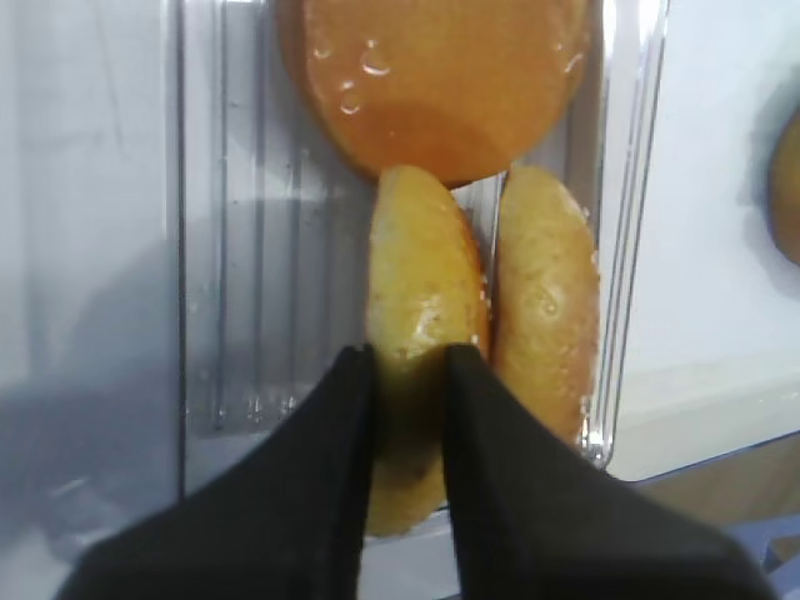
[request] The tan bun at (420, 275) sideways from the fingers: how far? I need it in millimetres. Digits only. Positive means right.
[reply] +3
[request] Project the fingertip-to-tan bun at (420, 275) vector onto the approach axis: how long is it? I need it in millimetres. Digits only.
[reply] 11
